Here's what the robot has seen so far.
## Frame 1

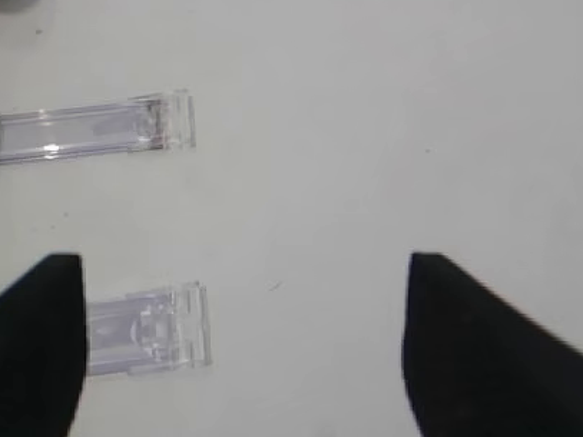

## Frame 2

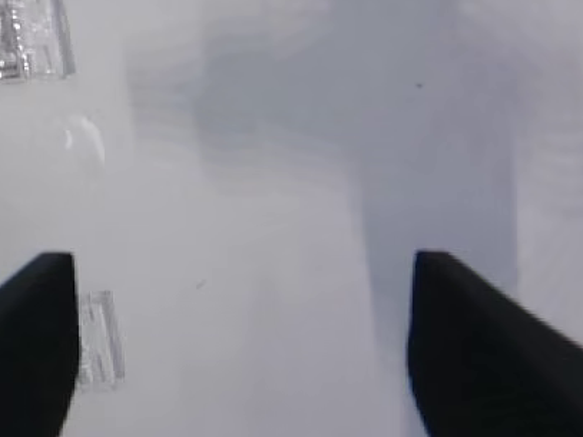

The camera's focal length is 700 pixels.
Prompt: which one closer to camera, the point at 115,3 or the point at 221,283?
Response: The point at 115,3 is closer to the camera.

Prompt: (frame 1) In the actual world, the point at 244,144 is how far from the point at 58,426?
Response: About 29.4 centimeters.

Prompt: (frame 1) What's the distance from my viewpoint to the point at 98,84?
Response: It's about 41.4 centimeters away.

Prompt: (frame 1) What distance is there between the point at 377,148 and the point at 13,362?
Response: roughly 32.0 centimeters

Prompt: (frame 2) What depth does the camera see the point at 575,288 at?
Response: It's roughly 30.7 centimeters from the lens.

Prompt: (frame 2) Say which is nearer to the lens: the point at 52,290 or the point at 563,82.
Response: Pretty sure it's the point at 52,290.

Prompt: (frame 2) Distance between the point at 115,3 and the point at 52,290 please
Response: Looks like 16.4 centimeters.

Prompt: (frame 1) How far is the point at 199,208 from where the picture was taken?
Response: It's roughly 37.0 centimeters from the lens.

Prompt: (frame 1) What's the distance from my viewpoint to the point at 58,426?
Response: Close to 10.8 centimeters.

